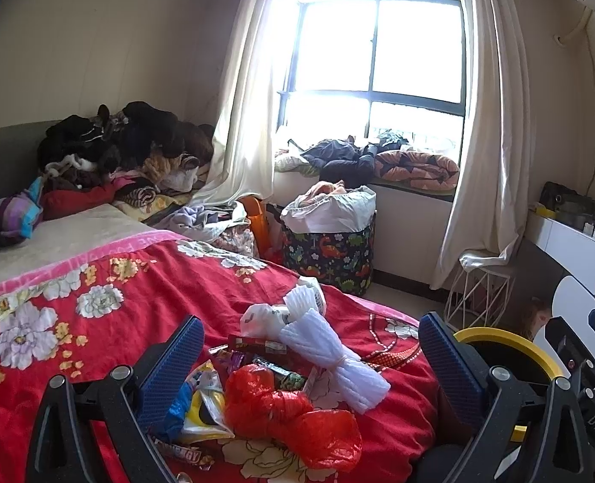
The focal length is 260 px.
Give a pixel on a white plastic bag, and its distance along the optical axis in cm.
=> (261, 317), 32 cm
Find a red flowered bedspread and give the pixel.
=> (95, 317)
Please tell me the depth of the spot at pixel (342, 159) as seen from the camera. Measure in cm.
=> 166 cm
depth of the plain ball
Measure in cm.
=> I can't find the plain ball in this picture.
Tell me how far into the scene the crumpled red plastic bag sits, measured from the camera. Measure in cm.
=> 20 cm
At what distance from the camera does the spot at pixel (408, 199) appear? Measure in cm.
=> 149 cm
